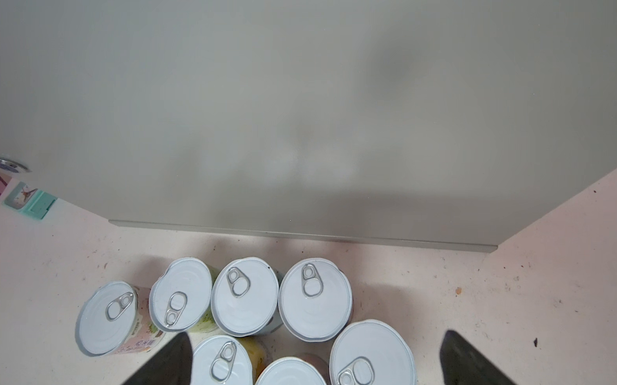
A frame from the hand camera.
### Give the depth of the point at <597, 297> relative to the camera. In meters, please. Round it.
Roughly 0.27 m.

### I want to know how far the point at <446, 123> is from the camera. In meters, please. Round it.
Roughly 0.14 m.

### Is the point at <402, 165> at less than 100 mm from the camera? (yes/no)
No.

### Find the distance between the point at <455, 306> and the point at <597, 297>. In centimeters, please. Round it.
Roughly 14 cm.

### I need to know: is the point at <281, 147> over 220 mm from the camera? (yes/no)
No.

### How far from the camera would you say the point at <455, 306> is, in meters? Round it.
Roughly 0.29 m.

